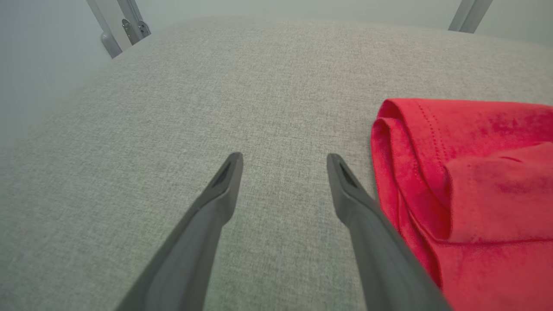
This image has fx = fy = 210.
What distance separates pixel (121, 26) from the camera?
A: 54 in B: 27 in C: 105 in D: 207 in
B
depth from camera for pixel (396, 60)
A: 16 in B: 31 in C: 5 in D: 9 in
D
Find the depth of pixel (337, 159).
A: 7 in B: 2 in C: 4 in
C
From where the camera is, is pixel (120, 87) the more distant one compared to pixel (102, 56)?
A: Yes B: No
B
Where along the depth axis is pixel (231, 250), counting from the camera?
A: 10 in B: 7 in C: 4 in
C
